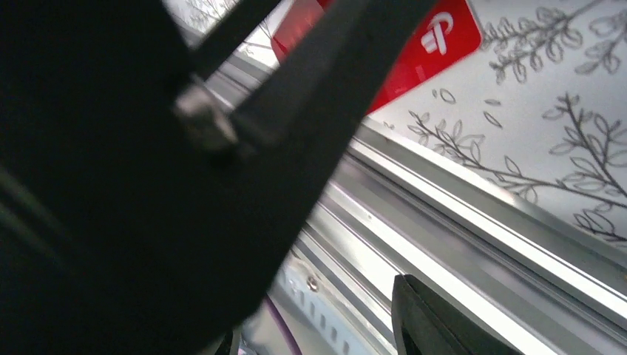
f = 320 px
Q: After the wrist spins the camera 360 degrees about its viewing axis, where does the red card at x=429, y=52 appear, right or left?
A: right
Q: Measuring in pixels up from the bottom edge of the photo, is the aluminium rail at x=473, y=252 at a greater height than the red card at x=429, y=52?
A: no
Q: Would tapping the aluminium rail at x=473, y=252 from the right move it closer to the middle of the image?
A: yes
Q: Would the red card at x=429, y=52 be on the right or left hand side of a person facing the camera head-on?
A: left
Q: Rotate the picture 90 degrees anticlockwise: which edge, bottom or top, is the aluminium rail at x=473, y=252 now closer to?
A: top
